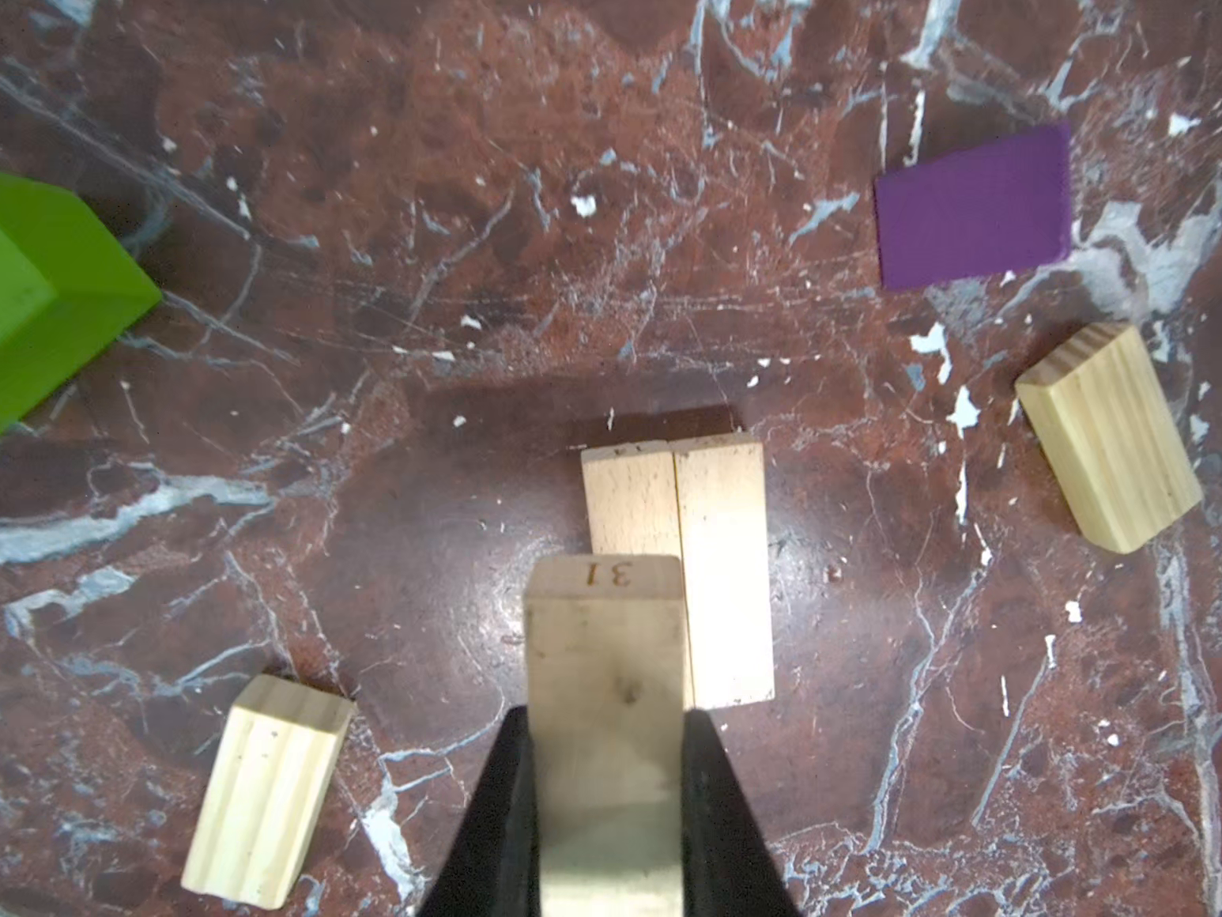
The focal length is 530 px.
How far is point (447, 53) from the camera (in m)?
0.13
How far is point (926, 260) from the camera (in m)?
0.14
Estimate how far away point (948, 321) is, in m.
0.16
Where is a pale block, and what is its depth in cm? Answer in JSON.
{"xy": [605, 605], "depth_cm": 8.1}
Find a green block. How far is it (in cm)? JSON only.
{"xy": [9, 286], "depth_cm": 10.8}
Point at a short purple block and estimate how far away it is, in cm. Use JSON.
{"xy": [973, 213], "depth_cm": 13.5}
